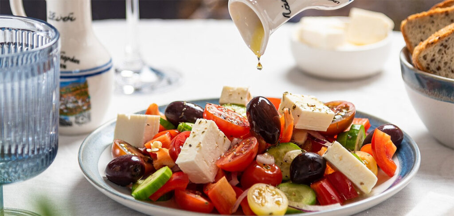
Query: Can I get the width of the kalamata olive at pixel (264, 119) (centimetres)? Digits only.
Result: 2
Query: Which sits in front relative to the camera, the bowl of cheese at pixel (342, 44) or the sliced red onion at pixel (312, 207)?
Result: sliced red onion
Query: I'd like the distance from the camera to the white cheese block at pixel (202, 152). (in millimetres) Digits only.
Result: 525
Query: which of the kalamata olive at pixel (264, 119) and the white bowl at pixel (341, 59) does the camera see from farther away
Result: white bowl
